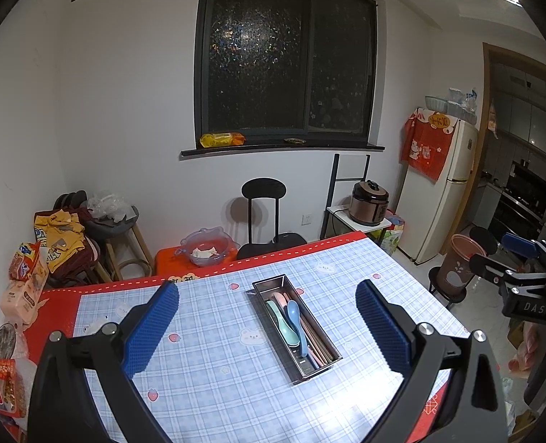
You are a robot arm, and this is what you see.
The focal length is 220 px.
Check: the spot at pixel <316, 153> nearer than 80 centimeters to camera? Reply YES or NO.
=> NO
